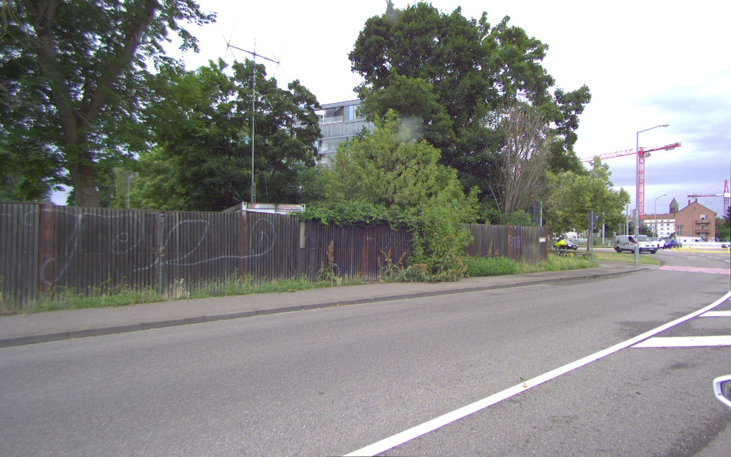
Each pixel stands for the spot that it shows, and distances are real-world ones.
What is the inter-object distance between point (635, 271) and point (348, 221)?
13913 mm

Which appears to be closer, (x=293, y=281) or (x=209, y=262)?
(x=209, y=262)

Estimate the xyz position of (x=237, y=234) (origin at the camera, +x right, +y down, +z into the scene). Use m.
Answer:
(-3.43, 0.09, 9.83)

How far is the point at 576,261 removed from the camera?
1962cm

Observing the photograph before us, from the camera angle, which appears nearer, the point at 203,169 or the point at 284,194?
the point at 203,169

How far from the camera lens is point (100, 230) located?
26.3ft

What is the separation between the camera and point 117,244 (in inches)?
322

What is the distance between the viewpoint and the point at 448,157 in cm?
2104

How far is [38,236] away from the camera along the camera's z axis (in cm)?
751

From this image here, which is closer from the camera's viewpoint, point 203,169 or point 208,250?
point 208,250

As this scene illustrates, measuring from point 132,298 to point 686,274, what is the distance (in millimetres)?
20024

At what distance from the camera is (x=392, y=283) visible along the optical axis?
11.2m

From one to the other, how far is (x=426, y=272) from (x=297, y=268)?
14.6ft

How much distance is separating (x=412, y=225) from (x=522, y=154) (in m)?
9.15

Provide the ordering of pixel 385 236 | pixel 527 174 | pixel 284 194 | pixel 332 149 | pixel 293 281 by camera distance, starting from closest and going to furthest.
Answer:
pixel 293 281
pixel 385 236
pixel 332 149
pixel 527 174
pixel 284 194

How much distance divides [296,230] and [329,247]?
1.07 m

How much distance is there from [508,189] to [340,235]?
424 inches

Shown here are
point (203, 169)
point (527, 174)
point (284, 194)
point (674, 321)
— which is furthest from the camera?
point (284, 194)

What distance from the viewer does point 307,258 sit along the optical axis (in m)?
11.1

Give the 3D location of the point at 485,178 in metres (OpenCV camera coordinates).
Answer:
(6.30, -2.71, 20.21)

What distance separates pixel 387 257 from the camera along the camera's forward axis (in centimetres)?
1271

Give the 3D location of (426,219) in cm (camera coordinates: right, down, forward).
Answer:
(220, -42, 1409)

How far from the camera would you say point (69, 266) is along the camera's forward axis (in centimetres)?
777
